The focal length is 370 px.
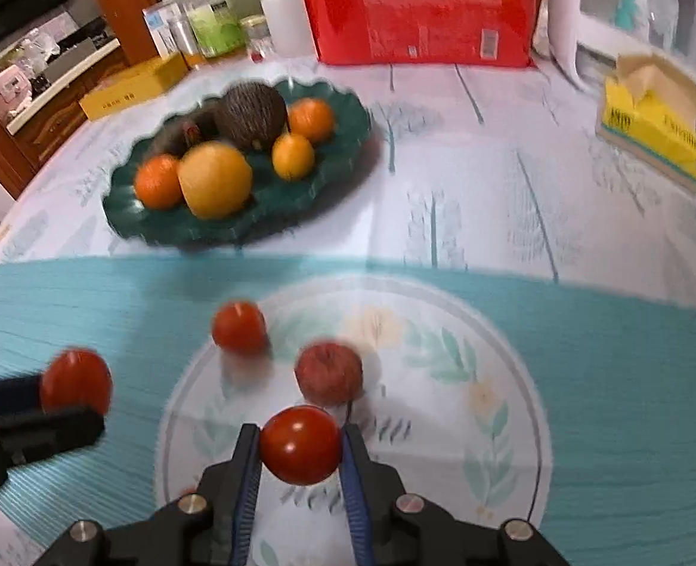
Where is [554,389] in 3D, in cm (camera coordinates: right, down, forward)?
(11.0, 5.0, 16.4)

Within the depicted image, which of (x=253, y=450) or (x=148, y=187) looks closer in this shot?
(x=253, y=450)

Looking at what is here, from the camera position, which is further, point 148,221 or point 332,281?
point 148,221

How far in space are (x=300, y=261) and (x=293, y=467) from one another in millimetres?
145

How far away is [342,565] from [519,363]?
0.432 feet

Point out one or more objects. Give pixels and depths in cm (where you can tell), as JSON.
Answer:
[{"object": "loose tomato", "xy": [240, 327], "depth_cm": 17.7}, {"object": "duller reddish fruit", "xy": [329, 375], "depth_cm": 15.4}, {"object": "yellow tissue box", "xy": [656, 126]}, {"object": "pale floral plate", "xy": [507, 359], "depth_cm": 17.6}, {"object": "green dish", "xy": [346, 108], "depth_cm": 29.8}, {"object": "brown scaly fruit", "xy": [251, 117], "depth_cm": 26.0}]

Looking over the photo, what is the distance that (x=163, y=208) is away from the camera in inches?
10.32

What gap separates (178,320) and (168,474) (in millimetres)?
96

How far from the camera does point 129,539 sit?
1.99 inches

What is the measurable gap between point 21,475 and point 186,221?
0.230 meters

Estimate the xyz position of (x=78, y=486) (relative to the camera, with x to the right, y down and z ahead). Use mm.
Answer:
(-159, 117, 147)

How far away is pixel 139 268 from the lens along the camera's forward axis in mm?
242

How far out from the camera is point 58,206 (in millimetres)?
331

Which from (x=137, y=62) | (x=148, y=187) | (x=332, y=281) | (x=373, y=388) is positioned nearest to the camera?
(x=373, y=388)

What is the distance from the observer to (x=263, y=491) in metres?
0.148

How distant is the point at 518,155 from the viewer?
0.276 metres

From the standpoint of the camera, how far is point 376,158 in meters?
0.282

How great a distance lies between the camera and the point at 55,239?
0.292m
